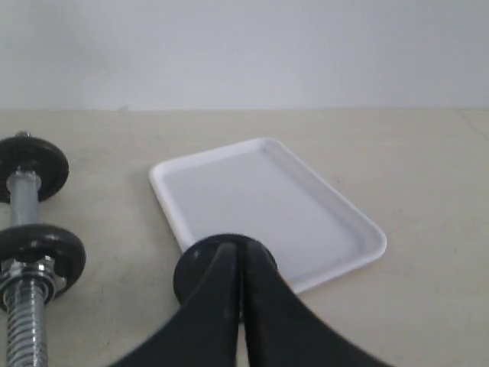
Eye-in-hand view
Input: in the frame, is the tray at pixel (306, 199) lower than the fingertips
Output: No.
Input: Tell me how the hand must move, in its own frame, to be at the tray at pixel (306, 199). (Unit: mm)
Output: In the gripper frame, the offset from the fingertips to the tray at pixel (306, 199) is 83 millimetres to the right, 129 millimetres down and 323 millimetres forward.
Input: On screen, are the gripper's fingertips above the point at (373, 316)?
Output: Yes.
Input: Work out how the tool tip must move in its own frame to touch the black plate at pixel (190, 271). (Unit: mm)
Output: The hand-frame displacement from the fingertips to the black plate is 45 millimetres to the left, 134 millimetres down and 184 millimetres forward.
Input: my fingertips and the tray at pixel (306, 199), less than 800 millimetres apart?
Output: yes
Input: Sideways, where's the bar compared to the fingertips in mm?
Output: Seen from the wrist camera, the bar is offset from the fingertips by 222 millimetres to the left.
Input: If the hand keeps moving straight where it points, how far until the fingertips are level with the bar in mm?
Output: To be level with the bar, the gripper must still advance 259 millimetres.
